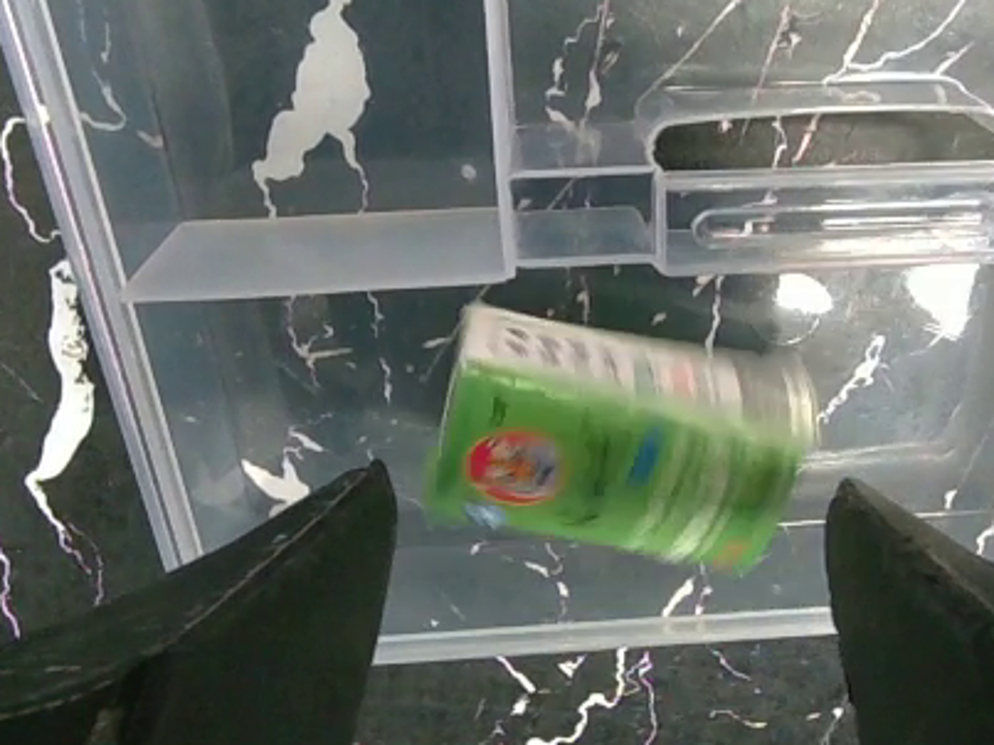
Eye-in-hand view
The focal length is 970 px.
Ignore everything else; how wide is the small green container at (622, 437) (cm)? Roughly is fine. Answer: 3 centimetres or so.
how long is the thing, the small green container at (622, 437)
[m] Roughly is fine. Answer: around 0.05 metres
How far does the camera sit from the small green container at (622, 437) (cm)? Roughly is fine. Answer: Close to 14 centimetres.
